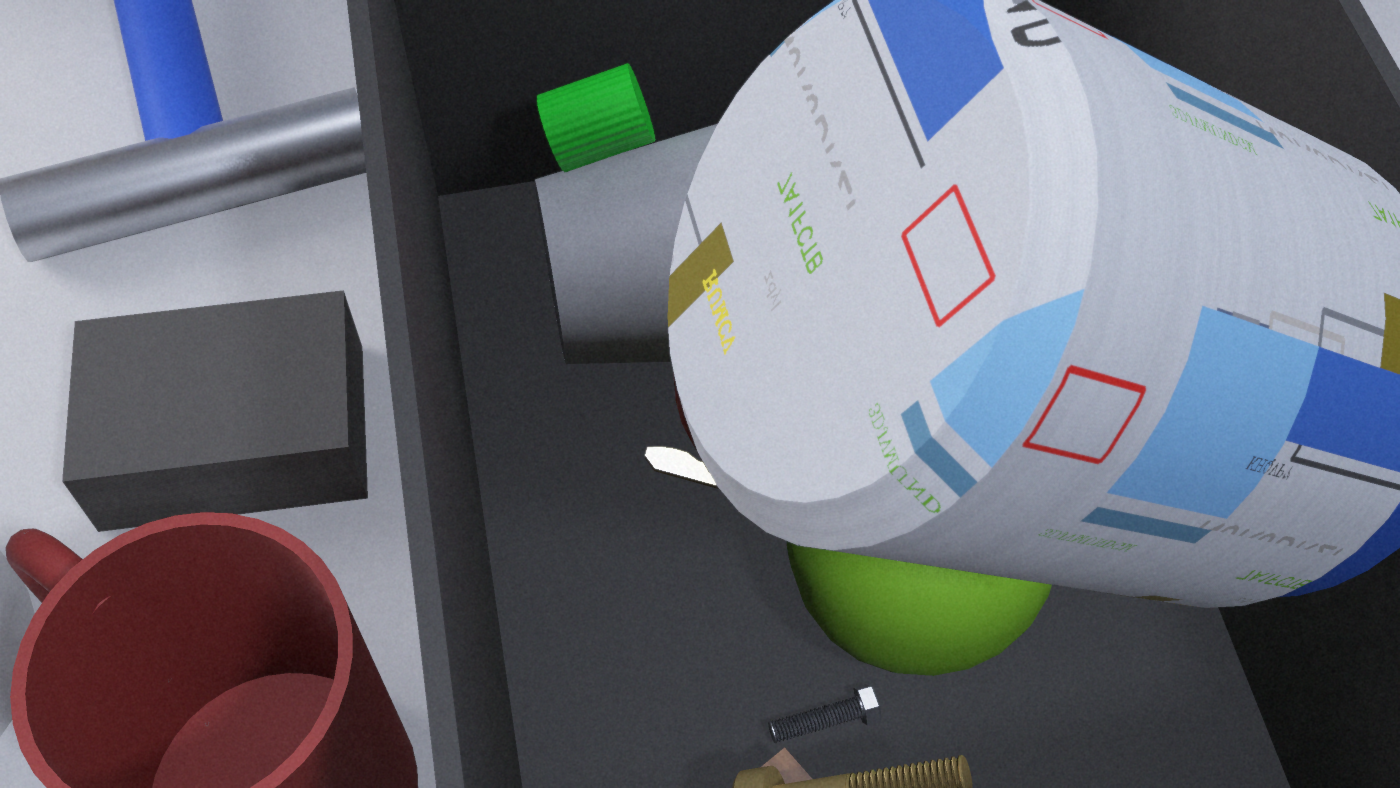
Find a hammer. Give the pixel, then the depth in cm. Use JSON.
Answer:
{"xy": [180, 148], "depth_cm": 48.9}

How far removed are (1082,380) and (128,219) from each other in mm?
365

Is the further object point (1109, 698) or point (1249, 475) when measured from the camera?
point (1109, 698)

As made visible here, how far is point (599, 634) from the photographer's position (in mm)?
429

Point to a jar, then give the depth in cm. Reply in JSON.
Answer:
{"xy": [1039, 312], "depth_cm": 20.0}

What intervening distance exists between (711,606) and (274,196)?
0.196 meters

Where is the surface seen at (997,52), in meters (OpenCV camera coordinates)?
(0.039, -0.045, 0.210)

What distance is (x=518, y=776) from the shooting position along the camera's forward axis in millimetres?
397

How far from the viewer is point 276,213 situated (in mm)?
509

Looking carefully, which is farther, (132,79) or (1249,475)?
(132,79)

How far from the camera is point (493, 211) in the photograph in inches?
19.89

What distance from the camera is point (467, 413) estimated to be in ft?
1.495

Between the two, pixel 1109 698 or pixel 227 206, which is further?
pixel 227 206

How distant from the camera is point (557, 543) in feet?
1.456

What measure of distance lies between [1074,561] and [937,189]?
62mm

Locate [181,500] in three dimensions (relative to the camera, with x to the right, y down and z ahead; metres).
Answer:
(-0.143, 0.029, 0.441)

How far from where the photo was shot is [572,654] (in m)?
0.426

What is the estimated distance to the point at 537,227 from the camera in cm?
50.2

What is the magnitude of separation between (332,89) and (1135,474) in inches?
15.06
